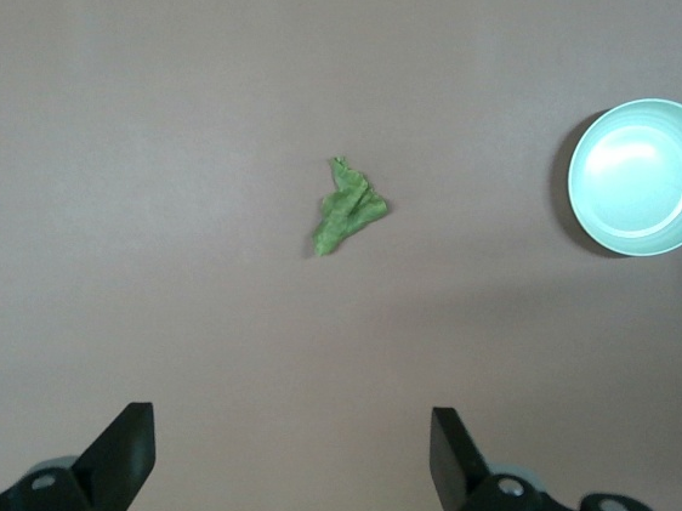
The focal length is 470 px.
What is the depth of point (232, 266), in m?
0.635
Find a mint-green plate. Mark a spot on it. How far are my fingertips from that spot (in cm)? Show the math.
Where the fingertips would meet: at (293, 430), depth ~ 16.4 cm
Mint-green plate: at (638, 165), depth ~ 61.2 cm
Ahead = object depth - fingertip depth = 61.2 - 16.4 = 44.8 cm
Right of the fingertips ~ 42.5 cm
Down from the fingertips ~ -17.7 cm
Distance = sqrt(ahead**2 + right**2 + down**2) = sqrt(44.8**2 + 42.5**2 + (-17.7)**2) = 64.2 cm
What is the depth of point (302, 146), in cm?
62.0
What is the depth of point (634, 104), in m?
0.588
